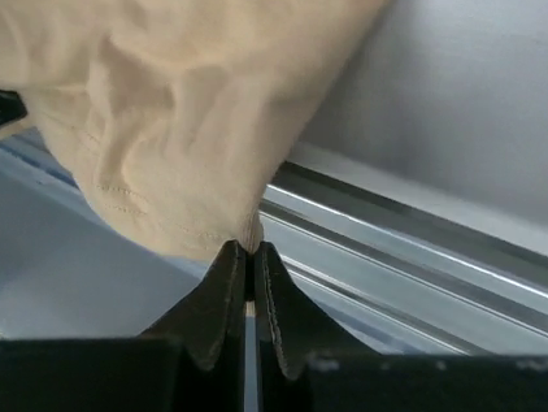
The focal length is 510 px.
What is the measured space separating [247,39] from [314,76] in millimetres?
24

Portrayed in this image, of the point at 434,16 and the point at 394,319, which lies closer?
the point at 434,16

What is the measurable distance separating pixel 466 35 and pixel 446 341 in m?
0.12

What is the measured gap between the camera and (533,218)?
0.14 metres

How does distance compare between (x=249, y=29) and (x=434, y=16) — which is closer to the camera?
(x=434, y=16)

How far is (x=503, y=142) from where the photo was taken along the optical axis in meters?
0.14

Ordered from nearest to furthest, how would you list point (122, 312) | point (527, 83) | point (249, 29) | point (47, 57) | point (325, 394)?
point (325, 394), point (527, 83), point (249, 29), point (47, 57), point (122, 312)

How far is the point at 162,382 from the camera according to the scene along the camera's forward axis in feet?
0.12

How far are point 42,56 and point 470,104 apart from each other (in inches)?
6.59

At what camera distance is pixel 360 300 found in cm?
21.2

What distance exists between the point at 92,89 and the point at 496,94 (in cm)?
13.9

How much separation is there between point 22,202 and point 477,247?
340 mm

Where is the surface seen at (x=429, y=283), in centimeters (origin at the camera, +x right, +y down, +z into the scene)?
(5.5, 2.7, 18.3)

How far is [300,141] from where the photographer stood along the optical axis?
0.586ft

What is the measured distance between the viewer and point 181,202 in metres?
0.17

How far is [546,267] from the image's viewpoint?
15.3cm

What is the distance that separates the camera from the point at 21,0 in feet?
0.65

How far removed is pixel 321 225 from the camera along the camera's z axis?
19.9cm

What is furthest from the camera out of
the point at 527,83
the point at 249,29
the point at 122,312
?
the point at 122,312

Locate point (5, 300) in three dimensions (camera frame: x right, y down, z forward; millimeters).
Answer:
(-339, 120, 633)

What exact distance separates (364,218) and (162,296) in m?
0.20

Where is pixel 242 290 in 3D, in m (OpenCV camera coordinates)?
(-0.007, 0.018, 0.109)

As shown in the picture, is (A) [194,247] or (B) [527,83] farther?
(A) [194,247]
